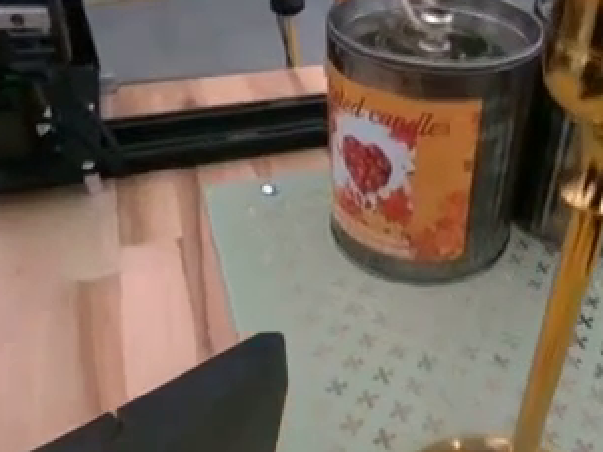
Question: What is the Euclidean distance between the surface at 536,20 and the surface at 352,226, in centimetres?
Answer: around 10.3 centimetres

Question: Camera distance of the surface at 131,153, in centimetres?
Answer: around 59.7 centimetres

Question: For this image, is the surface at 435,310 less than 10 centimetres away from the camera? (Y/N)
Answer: N

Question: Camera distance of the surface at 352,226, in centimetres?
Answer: around 25.3 centimetres

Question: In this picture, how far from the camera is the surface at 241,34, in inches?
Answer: around 115.0 inches

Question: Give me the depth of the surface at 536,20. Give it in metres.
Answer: around 0.224 metres

